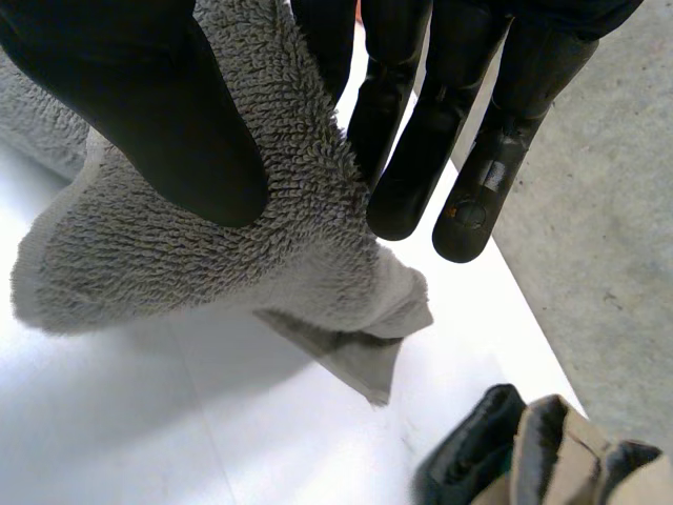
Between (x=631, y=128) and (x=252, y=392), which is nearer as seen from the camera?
(x=252, y=392)

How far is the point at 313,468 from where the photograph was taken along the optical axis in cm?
28.4

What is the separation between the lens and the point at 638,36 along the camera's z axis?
51.0 cm

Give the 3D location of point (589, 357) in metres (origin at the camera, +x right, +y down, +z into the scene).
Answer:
(0.375, 0.158, 0.600)

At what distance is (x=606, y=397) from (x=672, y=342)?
120 millimetres

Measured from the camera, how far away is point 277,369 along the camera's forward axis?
0.299 m

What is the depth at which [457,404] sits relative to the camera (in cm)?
41.5

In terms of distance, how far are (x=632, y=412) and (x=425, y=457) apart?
408 mm

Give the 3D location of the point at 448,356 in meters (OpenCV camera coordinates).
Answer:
(0.123, 0.114, 0.441)

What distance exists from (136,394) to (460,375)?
12.83 inches

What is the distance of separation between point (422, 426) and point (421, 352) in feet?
0.234

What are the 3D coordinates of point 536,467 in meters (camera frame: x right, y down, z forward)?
(0.151, 0.161, 0.303)

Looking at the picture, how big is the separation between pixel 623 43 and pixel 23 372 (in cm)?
69.0

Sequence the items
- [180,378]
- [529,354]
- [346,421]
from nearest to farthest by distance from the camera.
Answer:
[180,378] < [346,421] < [529,354]

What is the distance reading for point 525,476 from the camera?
290mm

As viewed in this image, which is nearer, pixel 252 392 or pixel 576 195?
pixel 252 392

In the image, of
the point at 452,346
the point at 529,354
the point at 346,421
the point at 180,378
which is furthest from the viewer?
the point at 529,354

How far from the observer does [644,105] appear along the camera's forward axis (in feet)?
1.692

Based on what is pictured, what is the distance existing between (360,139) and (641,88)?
1.838 feet

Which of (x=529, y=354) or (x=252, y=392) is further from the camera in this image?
(x=529, y=354)

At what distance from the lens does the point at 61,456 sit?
0.659 ft

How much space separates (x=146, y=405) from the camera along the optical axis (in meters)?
0.235

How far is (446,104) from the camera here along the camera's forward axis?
5.08 inches
